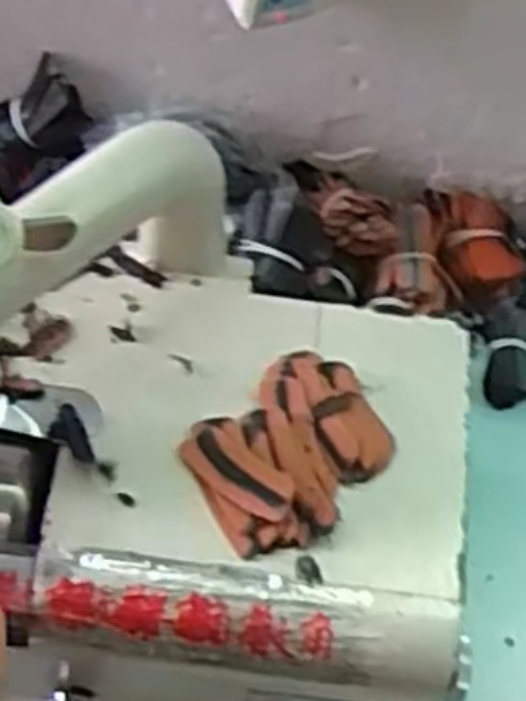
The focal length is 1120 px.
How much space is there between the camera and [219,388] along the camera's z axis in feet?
2.057

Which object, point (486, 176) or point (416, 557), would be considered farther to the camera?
point (486, 176)

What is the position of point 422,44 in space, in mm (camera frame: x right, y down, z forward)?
(104, -197, 763)

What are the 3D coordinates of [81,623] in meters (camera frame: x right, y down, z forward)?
(-0.093, 0.140, 0.559)

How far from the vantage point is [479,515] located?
757 mm

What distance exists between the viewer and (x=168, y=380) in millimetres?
629

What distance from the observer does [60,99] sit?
0.765 metres

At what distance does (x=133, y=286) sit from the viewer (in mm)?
657

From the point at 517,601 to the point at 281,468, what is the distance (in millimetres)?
237

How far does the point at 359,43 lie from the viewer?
2.480ft

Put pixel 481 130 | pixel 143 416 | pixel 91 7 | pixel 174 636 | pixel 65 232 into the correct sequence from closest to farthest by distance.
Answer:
pixel 65 232
pixel 174 636
pixel 143 416
pixel 91 7
pixel 481 130

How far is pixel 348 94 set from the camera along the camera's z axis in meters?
0.788

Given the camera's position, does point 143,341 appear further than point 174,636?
Yes

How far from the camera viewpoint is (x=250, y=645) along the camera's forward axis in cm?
56.3

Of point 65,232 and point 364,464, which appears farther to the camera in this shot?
point 364,464

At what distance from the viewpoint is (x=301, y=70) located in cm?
77.2

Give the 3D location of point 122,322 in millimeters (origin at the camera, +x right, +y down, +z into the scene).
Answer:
(-80, -16, 641)

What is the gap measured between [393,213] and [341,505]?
28.8cm

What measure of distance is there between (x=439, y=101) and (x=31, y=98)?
0.276 meters

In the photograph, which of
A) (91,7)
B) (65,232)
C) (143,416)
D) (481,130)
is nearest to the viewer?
(65,232)

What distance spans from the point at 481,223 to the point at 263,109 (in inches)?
7.09

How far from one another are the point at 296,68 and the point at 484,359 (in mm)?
240
